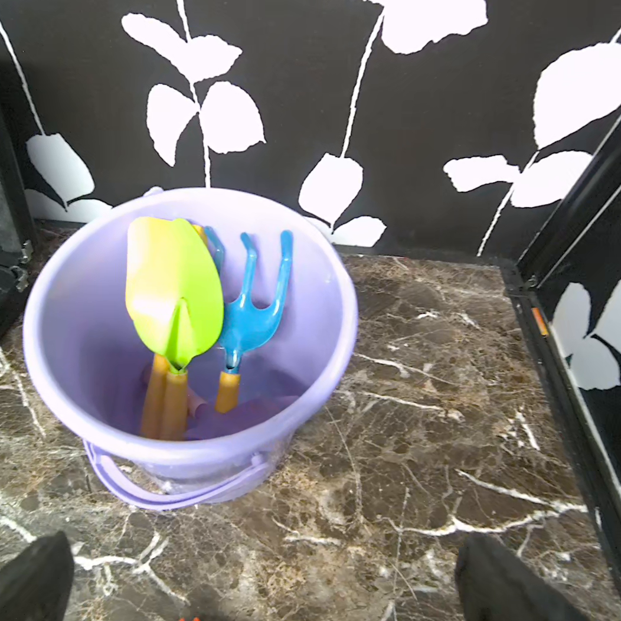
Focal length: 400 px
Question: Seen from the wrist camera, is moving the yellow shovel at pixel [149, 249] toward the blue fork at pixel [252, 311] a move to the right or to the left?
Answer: right

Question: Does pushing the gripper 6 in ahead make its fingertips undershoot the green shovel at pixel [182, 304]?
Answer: yes

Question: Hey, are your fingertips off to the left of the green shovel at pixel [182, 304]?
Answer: no

